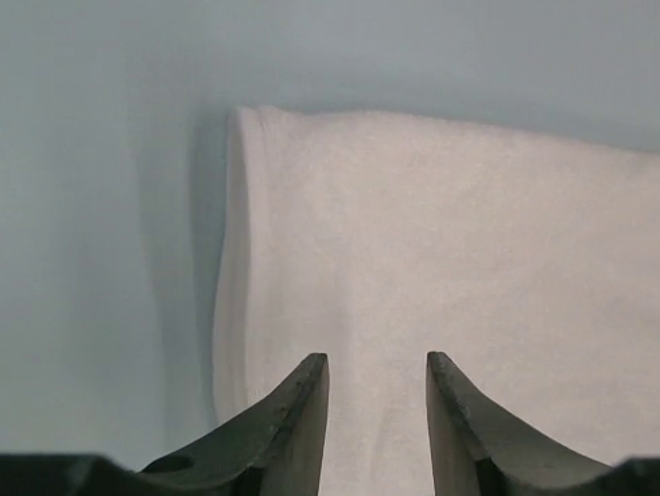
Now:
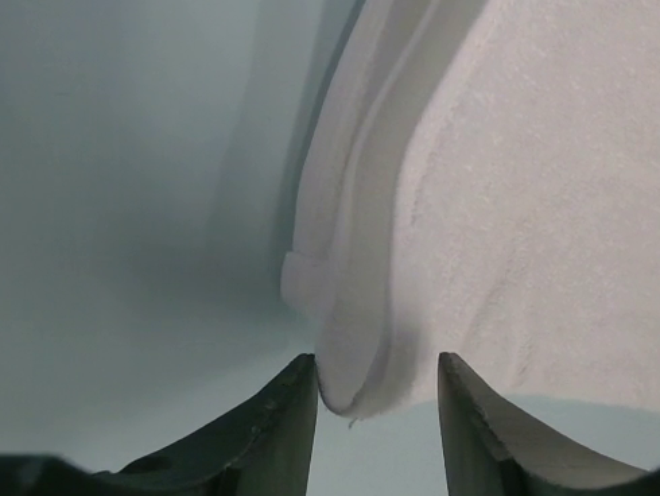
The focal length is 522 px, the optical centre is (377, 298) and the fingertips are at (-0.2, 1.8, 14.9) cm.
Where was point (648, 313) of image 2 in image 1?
[568, 382]
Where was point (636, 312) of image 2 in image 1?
[552, 386]
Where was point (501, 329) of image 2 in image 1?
[399, 446]
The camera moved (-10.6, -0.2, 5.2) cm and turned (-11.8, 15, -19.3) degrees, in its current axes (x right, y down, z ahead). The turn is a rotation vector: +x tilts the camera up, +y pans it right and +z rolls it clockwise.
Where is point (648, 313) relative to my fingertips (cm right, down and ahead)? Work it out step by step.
Same point in image 1: (568, 382)
Lens distortion: small
With the camera's turn undone = (568, 382) rotated by (11.8, -15, 19.3) degrees = (405, 306)
Shift in x = 405 - 648 = -243 px
Pixels from centre = 405 - 377 = 28 px
Depth = (focal length * move right - pixels from centre * move ahead) / shift = (522 * (-10.6) - 28 * 5.2) / (-243) = (-5533.2 - 145.6) / (-243) = -5678.8 / (-243) = 23.4 cm
Right of the camera ≈ 12.3 cm
Down from the camera ≈ 0.7 cm
From the fingertips = (right, down, depth) - fingertips = (12.3, 0.7, 23.4) - (-0.2, 1.8, 14.9) = (12.5, -1.1, 8.5) cm
Would the fingertips close on that exact spot? no
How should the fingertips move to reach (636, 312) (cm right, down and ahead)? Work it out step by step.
Same point in image 1: (552, 386)
Lens distortion: small
With the camera's turn undone = (552, 386) rotated by (11.8, -15, 19.3) degrees = (391, 305)
Shift in x = 391 - 636 = -245 px
Pixels from centre = 391 - 377 = 14 px
Depth = (focal length * move right - pixels from centre * move ahead) / shift = (522 * (-10.6) - 14 * 5.2) / (-245) = (-5533.2 - 72.8) / (-245) = -5606 / (-245) = 22.9 cm
Right of the camera = (x - centre x) * depth / focal length = (636 - 377) * 22.9 / 522 = 11.4 cm
Down from the camera = (y - centre y) * depth / focal length = (312 - 298) * 22.9 / 522 = 0.6 cm
From the fingertips = (right, down, depth) - fingertips = (11.4, 0.6, 22.9) - (-0.2, 1.8, 14.9) = (11.6, -1.2, 8.0) cm
Would the fingertips close on that exact spot? no
